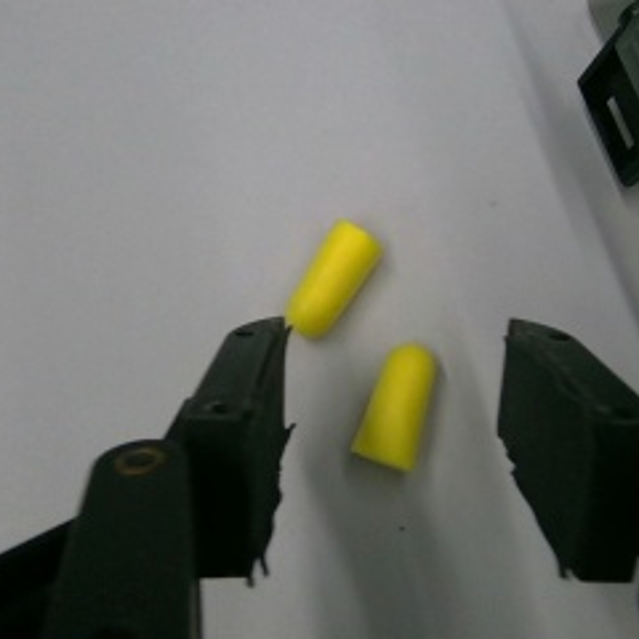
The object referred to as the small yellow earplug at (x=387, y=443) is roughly 2.3cm long.
